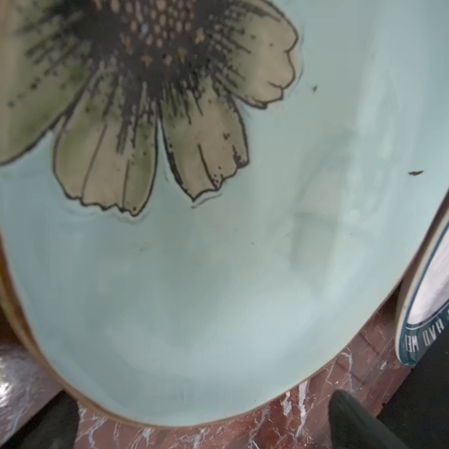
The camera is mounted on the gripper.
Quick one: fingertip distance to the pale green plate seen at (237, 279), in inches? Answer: approximately 1.9 inches
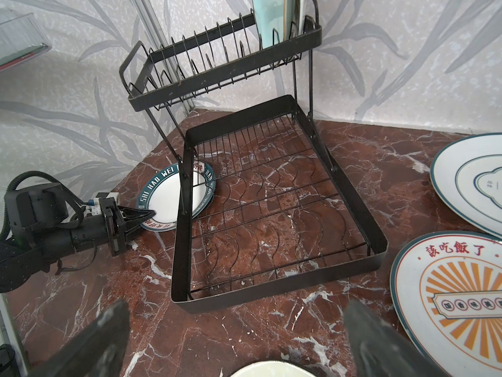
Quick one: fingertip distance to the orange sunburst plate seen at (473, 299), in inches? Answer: approximately 13.0 inches
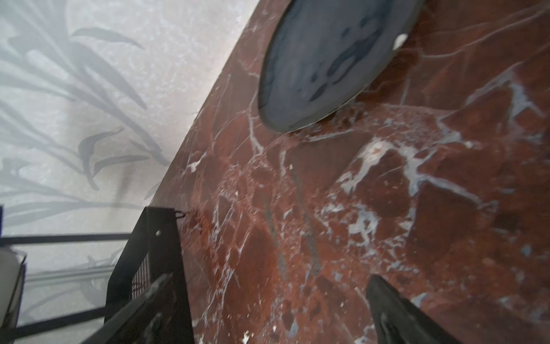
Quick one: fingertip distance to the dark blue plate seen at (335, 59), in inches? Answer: approximately 7.8 inches
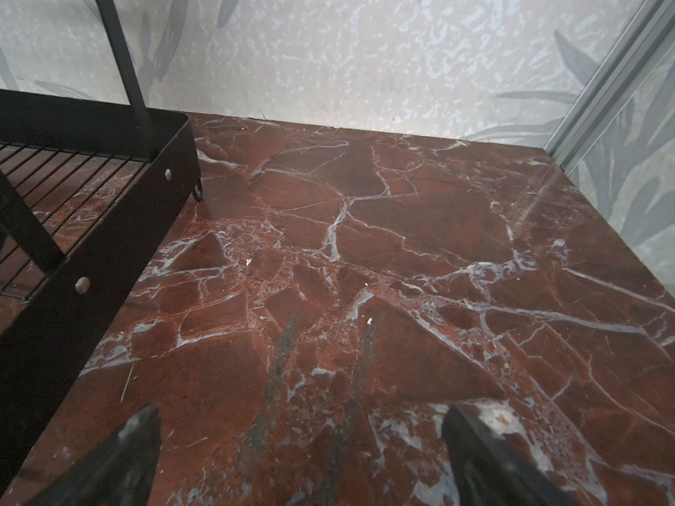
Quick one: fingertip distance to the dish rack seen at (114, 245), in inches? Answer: approximately 5.6 inches
